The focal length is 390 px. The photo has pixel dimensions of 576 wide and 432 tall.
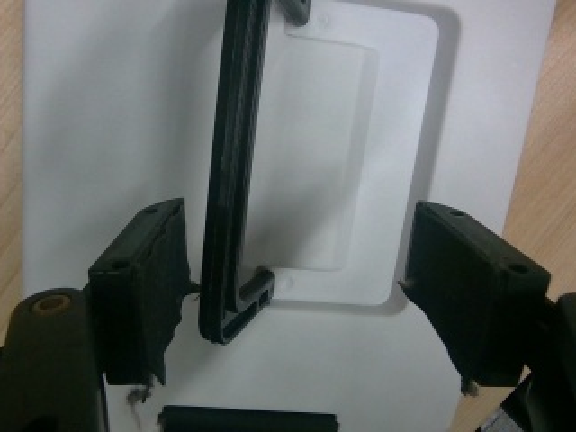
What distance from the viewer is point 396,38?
14.0 cm

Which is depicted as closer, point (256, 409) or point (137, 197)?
point (137, 197)

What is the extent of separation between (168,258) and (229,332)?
3.6 cm

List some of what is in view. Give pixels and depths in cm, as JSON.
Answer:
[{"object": "lid", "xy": [107, 116], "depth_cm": 13.1}, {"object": "handle", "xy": [233, 180], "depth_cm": 9.7}]

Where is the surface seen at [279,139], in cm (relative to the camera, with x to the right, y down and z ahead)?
(-0.3, -2.7, 13.9)

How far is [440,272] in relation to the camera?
9.2 cm

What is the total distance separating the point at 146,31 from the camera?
0.418 ft

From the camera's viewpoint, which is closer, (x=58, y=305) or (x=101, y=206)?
(x=58, y=305)

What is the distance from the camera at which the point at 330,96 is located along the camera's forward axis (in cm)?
14.0

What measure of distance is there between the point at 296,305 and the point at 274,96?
0.256ft

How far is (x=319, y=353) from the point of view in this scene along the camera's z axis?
0.156 metres

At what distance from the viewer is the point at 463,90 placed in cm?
14.5

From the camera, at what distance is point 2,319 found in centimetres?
15.7

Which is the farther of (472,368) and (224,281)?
(224,281)

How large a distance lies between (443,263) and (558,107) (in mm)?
128

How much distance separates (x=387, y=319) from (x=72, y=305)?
0.402ft

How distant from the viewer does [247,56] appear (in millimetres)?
92

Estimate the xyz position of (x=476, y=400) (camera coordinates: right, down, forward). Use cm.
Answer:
(9.1, 9.0, 19.5)
